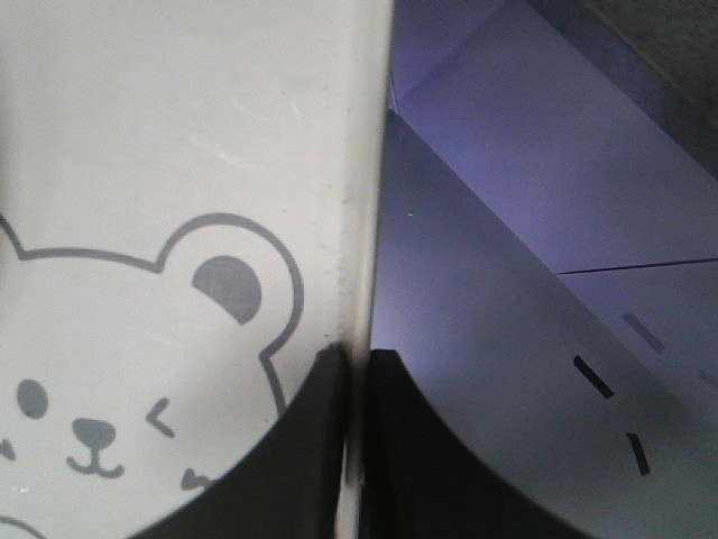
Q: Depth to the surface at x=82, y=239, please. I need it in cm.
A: It's roughly 13.7 centimetres from the lens.
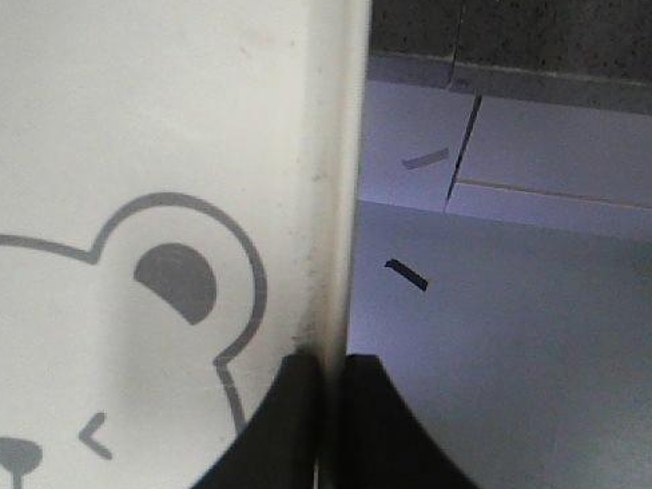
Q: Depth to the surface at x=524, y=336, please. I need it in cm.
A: It's roughly 107.7 centimetres from the lens.
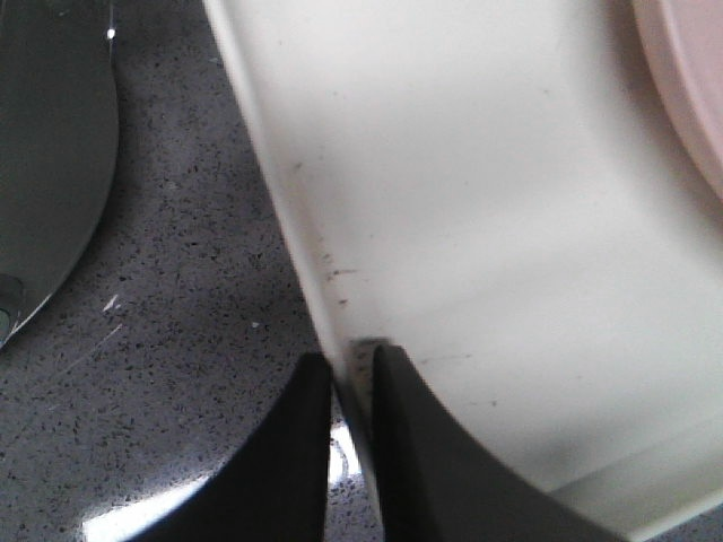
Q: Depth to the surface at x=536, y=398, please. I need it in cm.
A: It's roughly 13.1 centimetres from the lens.
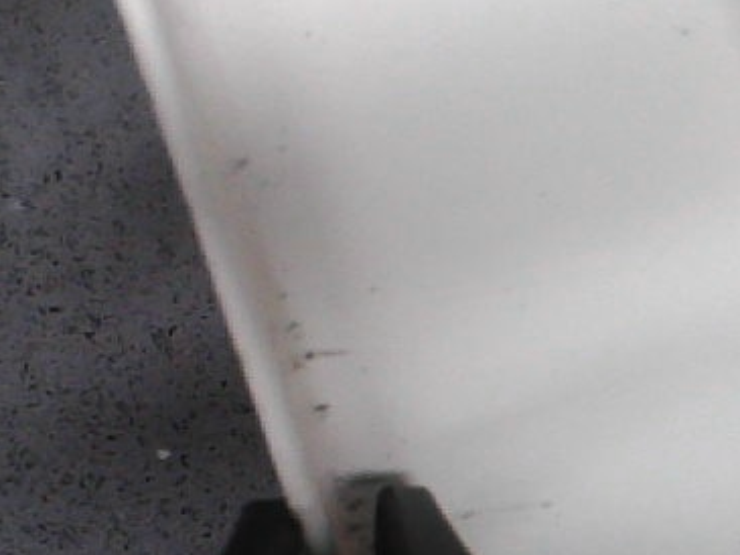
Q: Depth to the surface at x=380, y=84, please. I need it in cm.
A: It's roughly 12.5 centimetres from the lens.
